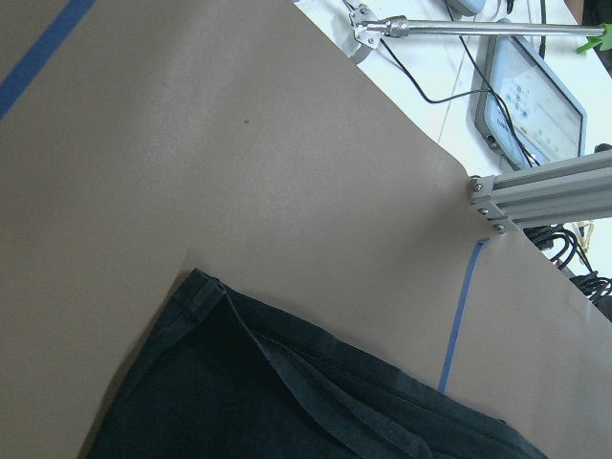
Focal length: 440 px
Distance from camera to the spot at pixel (593, 112) minus distance to the spot at pixel (426, 232): what is it in mm?
roughly 537 mm

From where the camera stands, is the spot at pixel (83, 418) or the spot at pixel (481, 94) closer?
the spot at pixel (83, 418)

If you stretched a string from the spot at pixel (83, 418) straight to the spot at pixel (63, 88), how long would it be in mm?
roughly 182 mm

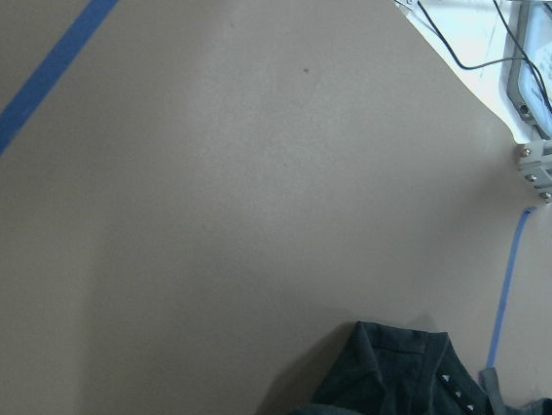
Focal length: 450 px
From where the camera stands, is the spot at pixel (138, 341) or the spot at pixel (316, 47) closer?
the spot at pixel (138, 341)

If you stretched a string from the spot at pixel (315, 175) straight to the spot at pixel (191, 275), how long would it be in mm?
roughly 111 mm

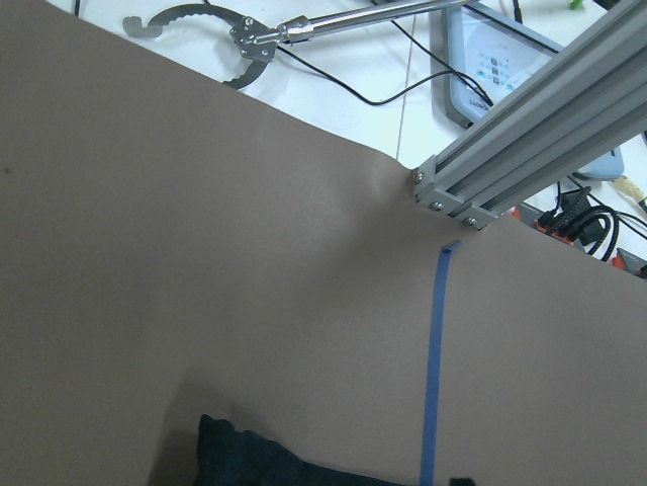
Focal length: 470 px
From where the camera stands, is the spot at pixel (43, 237) or the spot at pixel (333, 265) closer?
the spot at pixel (43, 237)

If you stretched a string from the spot at pixel (333, 265) straight to the spot at pixel (159, 280), how long would it be in mm?
roughly 110 mm

